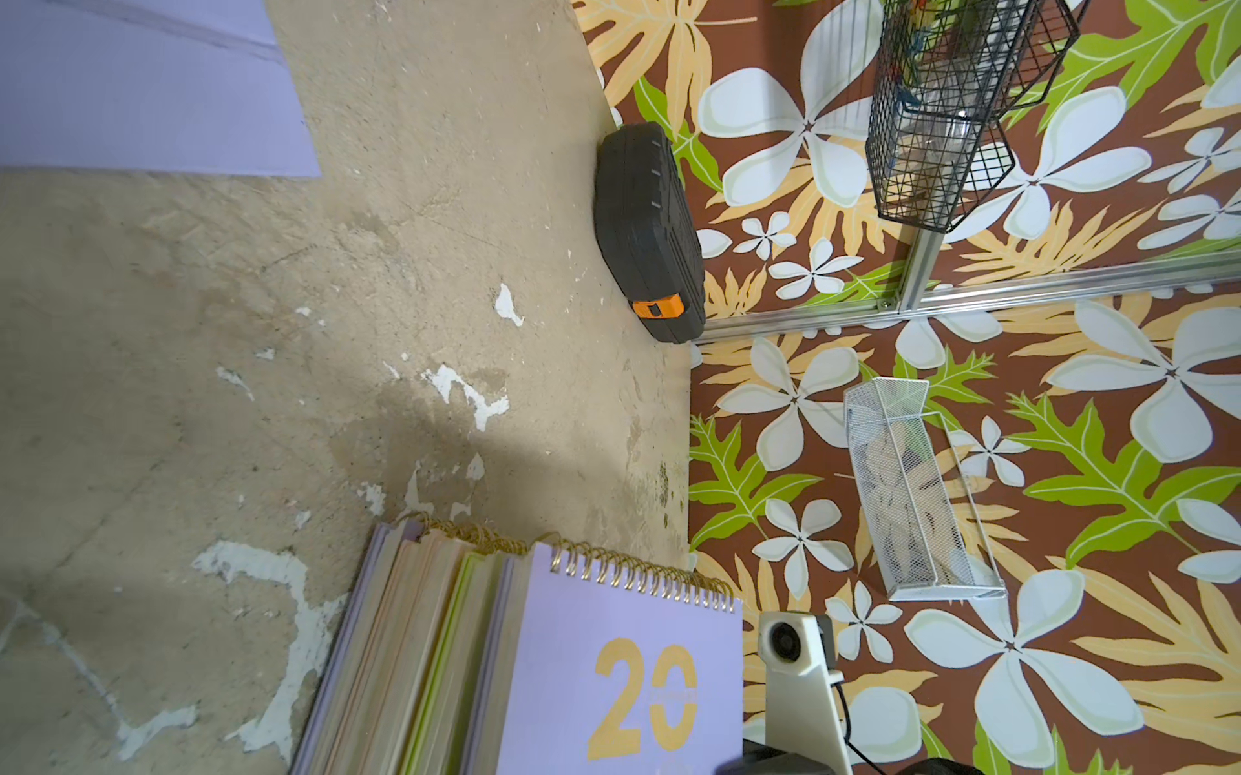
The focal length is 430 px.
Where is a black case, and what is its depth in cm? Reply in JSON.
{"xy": [644, 224], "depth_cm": 39.5}
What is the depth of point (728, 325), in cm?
88.8
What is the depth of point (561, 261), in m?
0.348
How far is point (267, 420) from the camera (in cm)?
14.2
